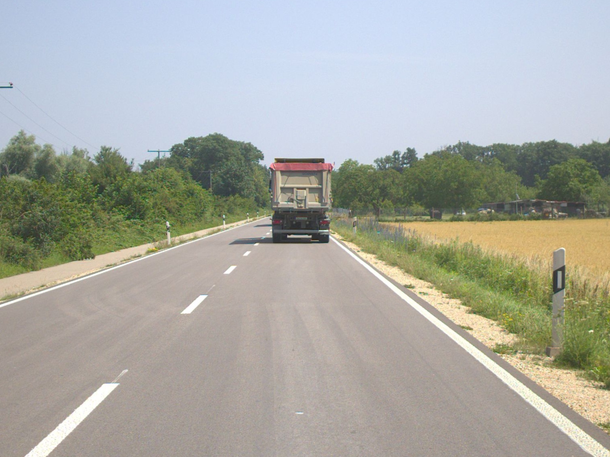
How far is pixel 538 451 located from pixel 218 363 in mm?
5258

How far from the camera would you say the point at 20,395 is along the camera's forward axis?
11423 mm

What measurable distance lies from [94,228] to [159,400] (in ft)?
180

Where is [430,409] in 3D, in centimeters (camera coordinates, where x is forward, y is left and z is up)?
(1047, -95, -137)

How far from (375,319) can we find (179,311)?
3.13 metres

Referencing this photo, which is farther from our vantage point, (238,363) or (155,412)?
(238,363)

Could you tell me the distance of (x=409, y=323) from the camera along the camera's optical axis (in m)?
18.3

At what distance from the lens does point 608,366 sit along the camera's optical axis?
1374 cm

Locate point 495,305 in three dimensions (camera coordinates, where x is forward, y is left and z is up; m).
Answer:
(20.53, -2.83, -1.14)

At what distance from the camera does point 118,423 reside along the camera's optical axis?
980 cm

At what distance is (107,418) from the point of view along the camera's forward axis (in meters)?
9.96

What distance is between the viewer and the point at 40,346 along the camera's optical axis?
15.9 metres

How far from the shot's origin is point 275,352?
14484mm

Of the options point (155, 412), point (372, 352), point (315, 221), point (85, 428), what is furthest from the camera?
point (315, 221)

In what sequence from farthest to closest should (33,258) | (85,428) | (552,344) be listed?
(33,258) → (552,344) → (85,428)

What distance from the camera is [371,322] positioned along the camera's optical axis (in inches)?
722

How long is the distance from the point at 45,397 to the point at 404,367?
361 centimetres

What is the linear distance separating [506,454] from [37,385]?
509 cm

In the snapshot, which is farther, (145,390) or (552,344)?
(552,344)

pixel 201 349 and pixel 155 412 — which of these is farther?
pixel 201 349

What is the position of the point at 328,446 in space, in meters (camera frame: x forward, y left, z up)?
(8.93, -0.15, -1.40)

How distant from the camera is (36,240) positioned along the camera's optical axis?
162ft

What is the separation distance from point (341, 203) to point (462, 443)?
48.4 meters
